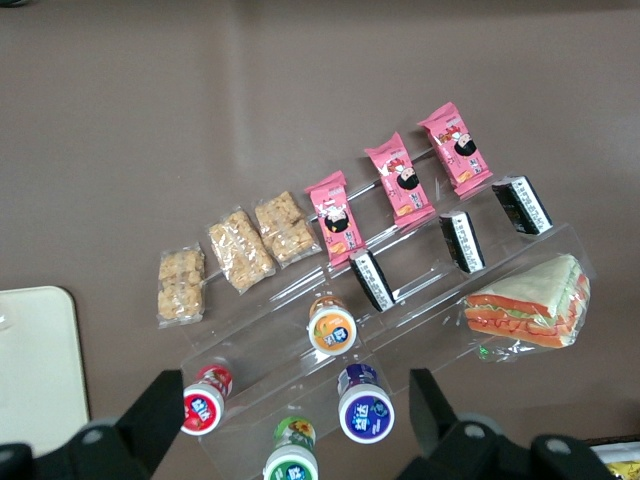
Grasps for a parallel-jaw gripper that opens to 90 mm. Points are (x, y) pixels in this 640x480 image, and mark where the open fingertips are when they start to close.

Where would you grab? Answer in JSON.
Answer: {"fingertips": [[156, 288], [210, 282]]}

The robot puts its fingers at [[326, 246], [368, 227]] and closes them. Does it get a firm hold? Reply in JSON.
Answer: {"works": false, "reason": "misses"}

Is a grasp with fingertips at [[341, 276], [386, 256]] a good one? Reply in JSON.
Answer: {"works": true}

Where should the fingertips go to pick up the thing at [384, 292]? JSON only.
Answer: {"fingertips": [[352, 287], [387, 268]]}

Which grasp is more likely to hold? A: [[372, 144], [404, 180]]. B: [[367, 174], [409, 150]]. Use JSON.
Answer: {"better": "B", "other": "finger_hits_object"}

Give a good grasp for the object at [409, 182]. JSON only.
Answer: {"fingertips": [[371, 196], [422, 173]]}

